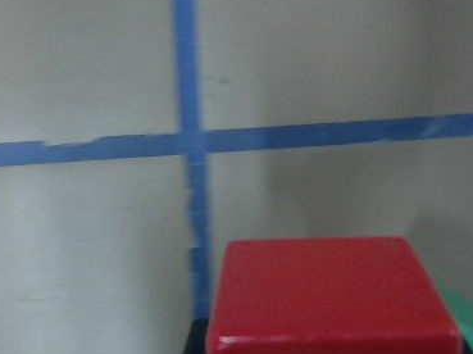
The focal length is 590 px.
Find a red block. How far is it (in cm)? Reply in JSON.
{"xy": [335, 339], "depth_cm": 11.5}
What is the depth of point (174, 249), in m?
0.262
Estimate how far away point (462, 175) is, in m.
0.262
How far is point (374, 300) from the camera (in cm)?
12.8
